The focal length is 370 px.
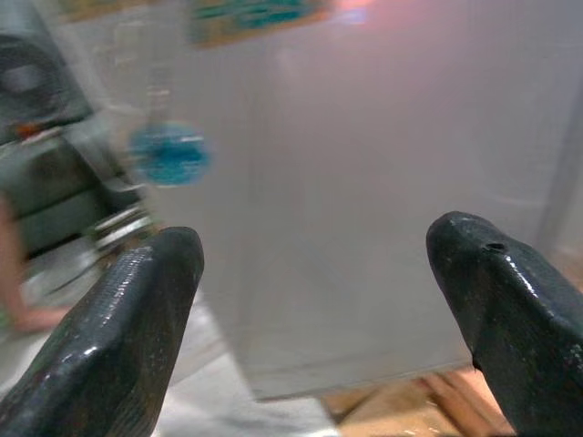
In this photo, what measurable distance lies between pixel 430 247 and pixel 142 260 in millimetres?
74

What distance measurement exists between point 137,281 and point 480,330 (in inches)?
2.77

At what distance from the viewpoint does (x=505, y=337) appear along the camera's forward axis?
70 mm

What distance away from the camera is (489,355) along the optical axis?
0.076 metres

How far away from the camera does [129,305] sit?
6.2cm

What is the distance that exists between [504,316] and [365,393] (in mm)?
913

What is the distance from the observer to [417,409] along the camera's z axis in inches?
33.31

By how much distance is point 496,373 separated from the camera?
0.074m

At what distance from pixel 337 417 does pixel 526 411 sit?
90.0 cm

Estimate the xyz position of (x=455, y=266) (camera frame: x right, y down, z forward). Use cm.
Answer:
(3.8, 1.1, 8.7)

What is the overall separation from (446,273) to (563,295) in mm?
32

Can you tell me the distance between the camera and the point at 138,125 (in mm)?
330

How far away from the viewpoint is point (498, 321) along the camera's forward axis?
72 millimetres

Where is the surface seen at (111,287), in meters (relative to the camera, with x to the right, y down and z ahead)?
(-0.032, 0.012, 0.065)

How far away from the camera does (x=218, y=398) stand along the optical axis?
0.931 meters

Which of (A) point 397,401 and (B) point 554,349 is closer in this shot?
(B) point 554,349

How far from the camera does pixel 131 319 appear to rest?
61 millimetres

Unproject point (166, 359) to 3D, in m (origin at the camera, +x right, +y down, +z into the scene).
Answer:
(-0.026, 0.029, 0.075)
